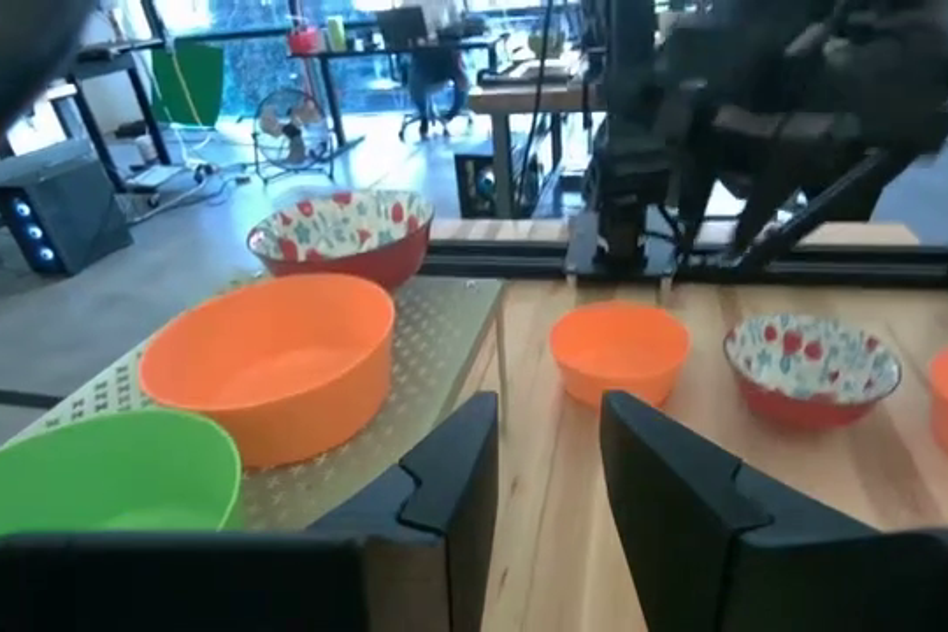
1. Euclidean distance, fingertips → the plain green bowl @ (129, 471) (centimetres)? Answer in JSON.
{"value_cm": 19.7}
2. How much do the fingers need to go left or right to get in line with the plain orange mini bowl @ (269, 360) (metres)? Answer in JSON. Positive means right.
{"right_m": -0.141}
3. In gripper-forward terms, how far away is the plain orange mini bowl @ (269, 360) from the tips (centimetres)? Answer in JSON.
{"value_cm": 19.5}
